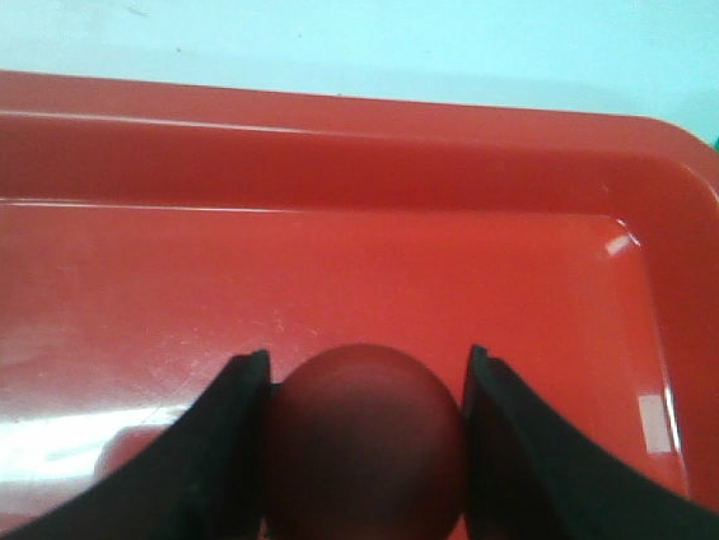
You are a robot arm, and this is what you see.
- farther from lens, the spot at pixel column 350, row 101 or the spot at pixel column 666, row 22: The spot at pixel column 666, row 22.
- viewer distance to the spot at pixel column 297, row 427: 97 millimeters.
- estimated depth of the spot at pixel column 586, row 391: 198 millimeters.
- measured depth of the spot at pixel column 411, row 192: 192 millimeters.
